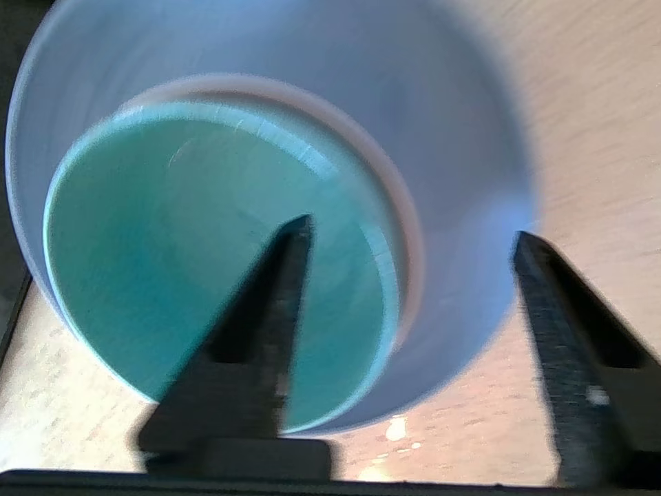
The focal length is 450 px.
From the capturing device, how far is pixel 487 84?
18.0 cm

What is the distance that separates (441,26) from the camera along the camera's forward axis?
0.176 m

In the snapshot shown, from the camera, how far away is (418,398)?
221 millimetres

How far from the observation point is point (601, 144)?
184 millimetres

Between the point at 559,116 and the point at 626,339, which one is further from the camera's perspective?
the point at 559,116

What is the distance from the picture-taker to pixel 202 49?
0.603ft

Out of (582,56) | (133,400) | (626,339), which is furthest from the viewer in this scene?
(133,400)

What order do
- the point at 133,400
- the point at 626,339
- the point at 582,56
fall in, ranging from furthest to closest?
the point at 133,400 > the point at 582,56 > the point at 626,339

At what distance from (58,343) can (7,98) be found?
0.384 feet

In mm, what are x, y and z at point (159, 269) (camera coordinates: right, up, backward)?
(-74, -10, -202)

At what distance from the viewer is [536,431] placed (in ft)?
0.766

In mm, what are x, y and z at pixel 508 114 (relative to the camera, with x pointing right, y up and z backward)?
(76, 57, -183)

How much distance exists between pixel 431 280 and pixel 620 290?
95 millimetres

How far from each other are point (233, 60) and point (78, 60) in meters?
0.063

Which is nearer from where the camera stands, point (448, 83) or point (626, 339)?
point (626, 339)

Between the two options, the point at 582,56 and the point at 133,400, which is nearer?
the point at 582,56

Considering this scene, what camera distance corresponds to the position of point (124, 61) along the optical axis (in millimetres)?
188

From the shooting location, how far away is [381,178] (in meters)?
0.190

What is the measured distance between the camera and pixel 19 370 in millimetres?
245

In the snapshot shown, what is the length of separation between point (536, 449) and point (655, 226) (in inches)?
5.34

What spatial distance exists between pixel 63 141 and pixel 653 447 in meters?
0.227

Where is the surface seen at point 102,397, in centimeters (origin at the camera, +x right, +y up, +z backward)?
(-12.0, -8.0, -24.5)

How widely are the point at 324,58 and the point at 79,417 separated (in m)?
0.226
